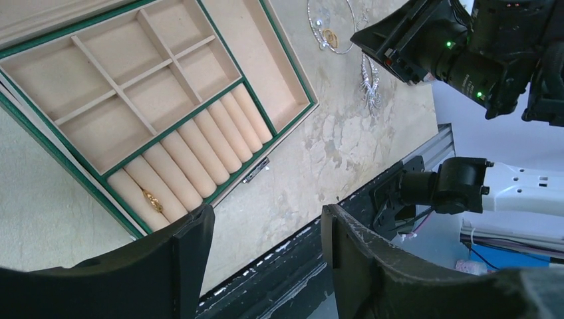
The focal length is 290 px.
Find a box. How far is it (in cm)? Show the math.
Position in the image: (157, 90)
Edges: (14, 118), (304, 118)
Size in the image = 304 - 14 = 290 px
Actual size ≈ 23.1 cm
Distance = focal length * actual size / size in the image = 290 * 23.1 / 290 = 23.1 cm
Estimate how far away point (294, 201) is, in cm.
38.6
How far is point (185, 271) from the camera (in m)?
0.103
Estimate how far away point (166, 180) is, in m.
0.223
